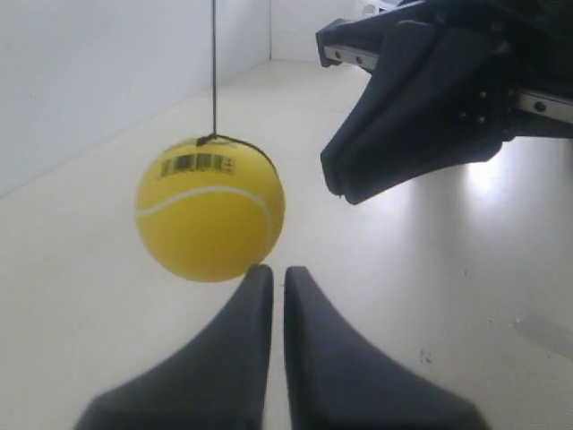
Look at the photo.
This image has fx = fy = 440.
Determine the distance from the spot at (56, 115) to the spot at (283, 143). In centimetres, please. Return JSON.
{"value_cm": 29.6}

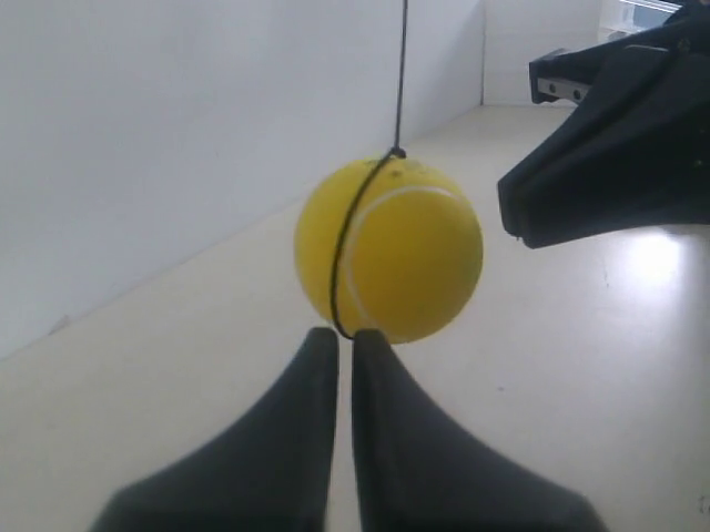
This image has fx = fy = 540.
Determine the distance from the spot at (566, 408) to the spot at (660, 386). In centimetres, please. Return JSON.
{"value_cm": 6.5}

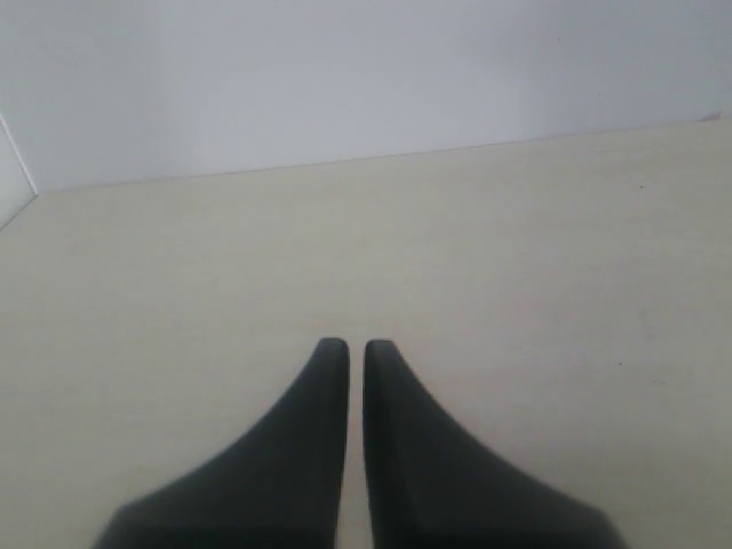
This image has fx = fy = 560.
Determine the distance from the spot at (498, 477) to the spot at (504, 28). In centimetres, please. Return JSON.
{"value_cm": 58.7}

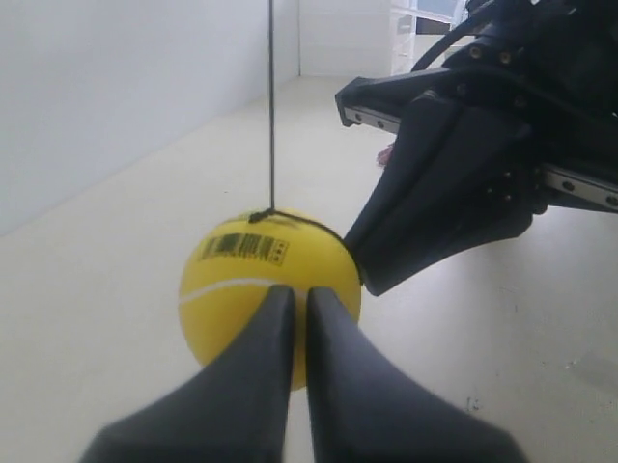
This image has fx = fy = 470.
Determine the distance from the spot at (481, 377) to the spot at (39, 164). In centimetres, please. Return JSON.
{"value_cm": 48.0}

